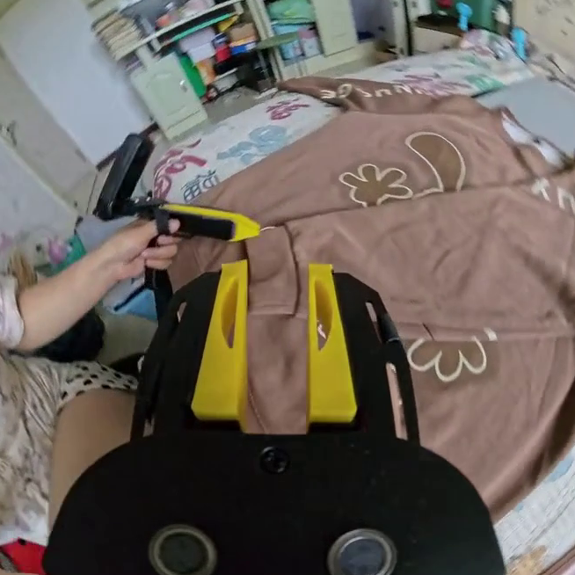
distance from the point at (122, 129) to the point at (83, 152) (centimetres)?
63.2 centimetres
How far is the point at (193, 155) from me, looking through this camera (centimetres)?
67.0 centimetres
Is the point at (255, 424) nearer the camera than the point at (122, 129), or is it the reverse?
the point at (255, 424)
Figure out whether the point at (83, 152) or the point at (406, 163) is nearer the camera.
the point at (406, 163)
